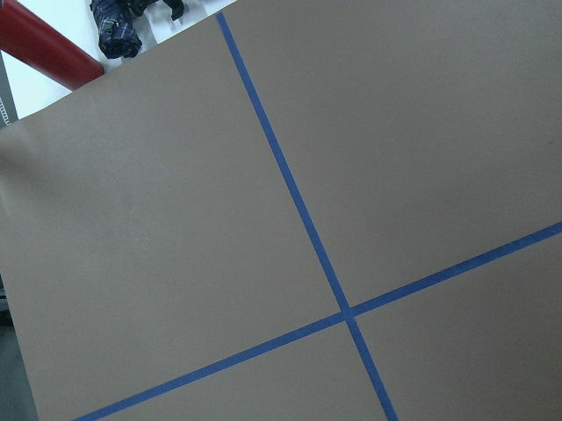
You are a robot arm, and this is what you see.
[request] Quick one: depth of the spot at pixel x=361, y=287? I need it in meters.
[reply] About 0.433 meters
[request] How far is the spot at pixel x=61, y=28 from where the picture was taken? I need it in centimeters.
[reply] About 68.6 centimeters
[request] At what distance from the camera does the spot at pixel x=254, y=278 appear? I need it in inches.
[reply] About 18.1 inches
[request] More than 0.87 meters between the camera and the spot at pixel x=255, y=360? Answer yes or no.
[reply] No
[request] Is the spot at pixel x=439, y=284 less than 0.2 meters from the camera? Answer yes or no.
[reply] No
